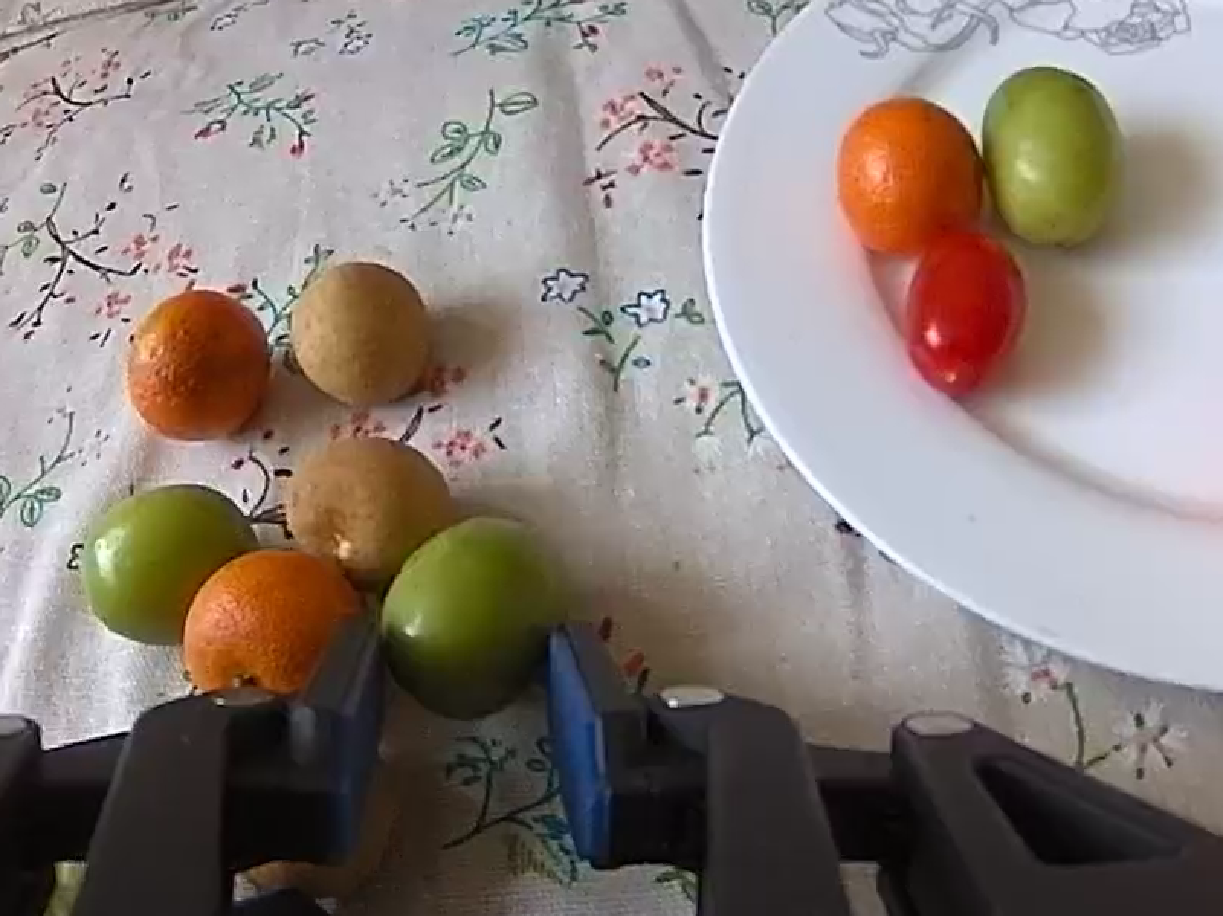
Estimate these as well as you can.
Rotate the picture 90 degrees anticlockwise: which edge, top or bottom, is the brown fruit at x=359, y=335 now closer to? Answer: Bottom.
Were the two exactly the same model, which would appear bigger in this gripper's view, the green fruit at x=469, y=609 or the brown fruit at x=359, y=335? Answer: The green fruit.
